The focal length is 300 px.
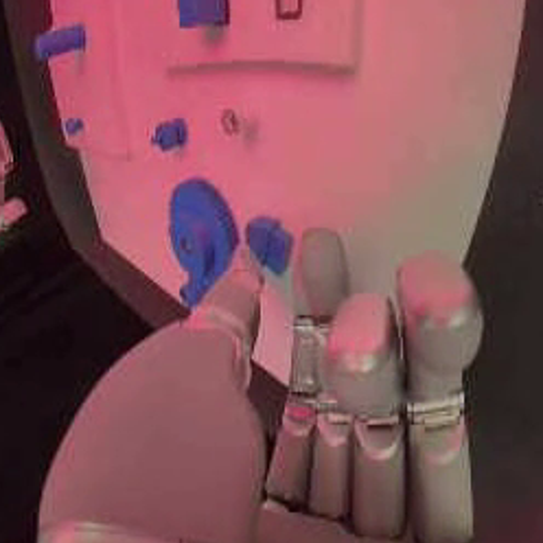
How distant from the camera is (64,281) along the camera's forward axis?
41.82 inches

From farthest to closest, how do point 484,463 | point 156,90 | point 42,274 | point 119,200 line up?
point 42,274 → point 119,200 → point 156,90 → point 484,463

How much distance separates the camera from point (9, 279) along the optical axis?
101.4 cm

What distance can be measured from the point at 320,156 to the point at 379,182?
28 millimetres

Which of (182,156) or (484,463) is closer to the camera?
(484,463)

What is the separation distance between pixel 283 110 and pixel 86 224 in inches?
15.91

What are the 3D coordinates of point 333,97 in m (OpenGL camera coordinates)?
(0.025, 0.057, -0.113)

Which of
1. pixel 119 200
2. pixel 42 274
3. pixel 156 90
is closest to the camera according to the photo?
pixel 156 90

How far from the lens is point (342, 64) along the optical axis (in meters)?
0.098

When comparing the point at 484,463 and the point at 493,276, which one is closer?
the point at 493,276

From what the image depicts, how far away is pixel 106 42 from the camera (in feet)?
0.592

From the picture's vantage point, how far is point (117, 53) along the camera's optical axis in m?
0.181

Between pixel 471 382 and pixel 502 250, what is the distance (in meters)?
0.055

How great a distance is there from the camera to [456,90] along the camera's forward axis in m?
0.085

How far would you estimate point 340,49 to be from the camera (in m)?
0.097

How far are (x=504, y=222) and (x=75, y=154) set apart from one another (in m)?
0.419

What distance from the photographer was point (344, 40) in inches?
3.75

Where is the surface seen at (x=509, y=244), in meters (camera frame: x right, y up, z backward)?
(0.089, 0.012, -0.092)

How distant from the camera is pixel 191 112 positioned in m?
0.168

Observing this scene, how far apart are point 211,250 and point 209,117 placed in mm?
67

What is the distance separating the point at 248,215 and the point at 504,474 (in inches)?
7.52

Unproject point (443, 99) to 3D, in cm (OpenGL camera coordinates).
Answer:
(5.9, 5.0, -8.9)
